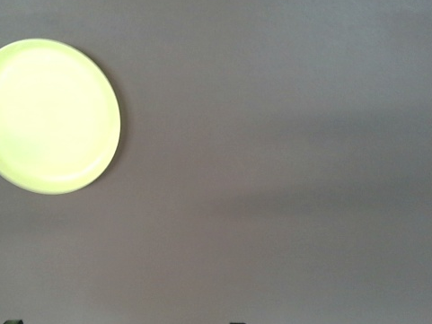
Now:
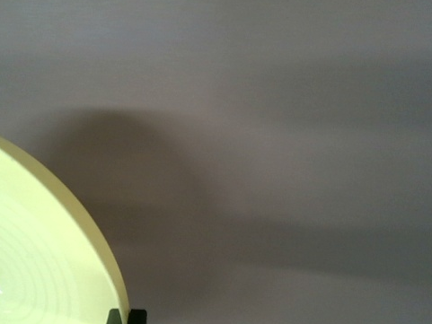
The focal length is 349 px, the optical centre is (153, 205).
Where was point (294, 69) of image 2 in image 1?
[16, 25]
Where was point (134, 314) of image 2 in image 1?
on the gripper
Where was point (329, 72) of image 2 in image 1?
[32, 25]
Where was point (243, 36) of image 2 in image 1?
out of view
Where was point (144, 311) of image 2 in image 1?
on the gripper
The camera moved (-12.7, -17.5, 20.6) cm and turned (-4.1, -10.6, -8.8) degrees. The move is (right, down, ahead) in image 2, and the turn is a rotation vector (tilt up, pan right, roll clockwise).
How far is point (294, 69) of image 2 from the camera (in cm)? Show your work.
Same point in image 1: (16, 25)
Lens distortion: small
With the camera's turn undone = (16, 25) rotated by (4.1, 10.6, 8.8) degrees = (112, -13)
Disparity in x = 112 - 294 = -182 px
Pixels from centre = 112 - 153 = -41 px
Depth = (focal length * move right - pixels from centre * move ahead) / disparity = (349 * (-12.7) - (-41) * 20.6) / (-182) = (-4432.3 - (-844.6)) / (-182) = -3587.7 / (-182) = 19.7 cm
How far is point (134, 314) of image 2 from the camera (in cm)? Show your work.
Same point in image 1: it moves with the camera, so can't triangulate
Estimated depth: about 15.0 cm
